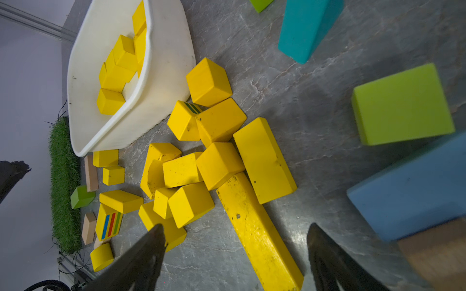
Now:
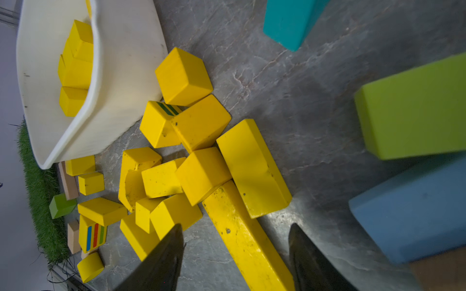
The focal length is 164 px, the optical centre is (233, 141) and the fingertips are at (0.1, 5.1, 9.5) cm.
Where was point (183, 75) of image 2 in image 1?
[210, 79]
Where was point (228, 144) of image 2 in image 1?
[243, 138]
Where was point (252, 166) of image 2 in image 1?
[263, 156]
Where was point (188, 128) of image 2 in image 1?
[210, 124]
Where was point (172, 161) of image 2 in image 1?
[192, 154]
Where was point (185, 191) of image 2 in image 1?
[203, 177]
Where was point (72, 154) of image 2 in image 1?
[105, 145]
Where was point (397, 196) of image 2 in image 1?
[386, 181]
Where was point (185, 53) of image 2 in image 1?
[212, 63]
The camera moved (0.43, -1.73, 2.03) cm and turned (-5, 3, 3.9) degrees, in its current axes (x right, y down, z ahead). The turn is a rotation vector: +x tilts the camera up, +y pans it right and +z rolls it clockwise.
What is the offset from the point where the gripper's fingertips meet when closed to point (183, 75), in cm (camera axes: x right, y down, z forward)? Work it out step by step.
In image 1: (210, 79)
Lens distortion: small
Without the rotation = (210, 79) rotated by (5, -3, -3.9) degrees = (195, 63)
Disparity in x = 195 - 183 = 12 px
Pixels from centre = 195 - 233 = -38 px
Depth = (focal length × move right - pixels from centre × move ahead) / disparity = (164 × 0.43 - (-38) × 2.03) / 12 = (70.52 - (-77.14)) / 12 = 147.66 / 12 = 12.3 cm
Right of the camera ≈ -3.8 cm
Down from the camera ≈ -4.7 cm
From the fingertips = (right, down, depth) - fingertips = (-3.8, -4.7, 12.3) - (0.1, 5.1, 9.5) = (-3.9, -9.8, 2.8) cm
Between the fingers? no
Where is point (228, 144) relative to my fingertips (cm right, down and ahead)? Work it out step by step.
In image 1: (243, 138)
Lens distortion: small
Without the rotation = (243, 138) rotated by (5, -3, -3.9) degrees = (234, 123)
Disparity in y = 123 - 144 = -21 px
Pixels from centre = 123 - 141 = -18 px
Depth = (focal length × move down - pixels from centre × move ahead) / disparity = (164 × (-1.73) - (-18) × 2.03) / (-21) = (-283.72 - (-36.54)) / (-21) = -247.18 / (-21) = 11.8 cm
Right of the camera = (x - centre x) × depth / focal length = (228 - 233) × 11.8 / 164 = -0.4 cm
Down from the camera = (y - centre y) × depth / focal length = (144 - 141) × 11.8 / 164 = 0.2 cm
From the fingertips = (right, down, depth) - fingertips = (-0.4, 0.2, 11.8) - (0.1, 5.1, 9.5) = (-0.5, -4.9, 2.3) cm
Between the fingers? no
